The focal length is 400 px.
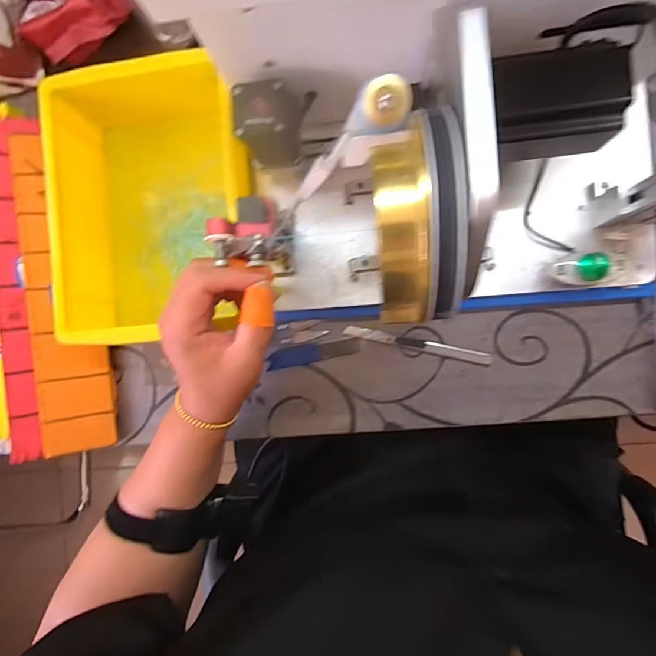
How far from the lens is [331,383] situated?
0.403 metres

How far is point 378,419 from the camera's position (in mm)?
394

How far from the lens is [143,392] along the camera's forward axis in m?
0.429

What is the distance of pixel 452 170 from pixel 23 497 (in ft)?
6.122

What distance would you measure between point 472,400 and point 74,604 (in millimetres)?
384

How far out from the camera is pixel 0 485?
141.3 centimetres

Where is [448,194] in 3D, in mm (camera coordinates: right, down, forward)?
(56, -61, 183)

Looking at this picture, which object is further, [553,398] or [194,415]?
[553,398]

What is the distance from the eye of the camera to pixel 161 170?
461mm

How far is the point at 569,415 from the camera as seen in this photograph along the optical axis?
372 mm

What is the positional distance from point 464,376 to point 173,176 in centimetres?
39.8

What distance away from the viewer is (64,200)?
0.368 metres

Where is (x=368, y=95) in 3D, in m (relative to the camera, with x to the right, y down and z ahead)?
(0.020, -0.114, 0.194)

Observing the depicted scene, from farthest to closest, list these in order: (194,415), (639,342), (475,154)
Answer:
(639,342) → (194,415) → (475,154)

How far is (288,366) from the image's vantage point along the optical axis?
15.93 inches

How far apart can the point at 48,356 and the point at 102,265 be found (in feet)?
0.357

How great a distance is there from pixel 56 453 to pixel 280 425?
23.6 cm

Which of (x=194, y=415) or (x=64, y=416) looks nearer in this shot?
(x=194, y=415)

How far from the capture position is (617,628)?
0.204 m

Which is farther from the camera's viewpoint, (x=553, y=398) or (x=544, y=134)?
(x=553, y=398)

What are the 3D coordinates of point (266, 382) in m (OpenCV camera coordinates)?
(-0.063, 0.056, 0.407)

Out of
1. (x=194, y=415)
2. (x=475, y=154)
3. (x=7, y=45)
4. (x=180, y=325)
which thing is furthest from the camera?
(x=7, y=45)

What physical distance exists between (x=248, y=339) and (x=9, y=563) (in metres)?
1.869
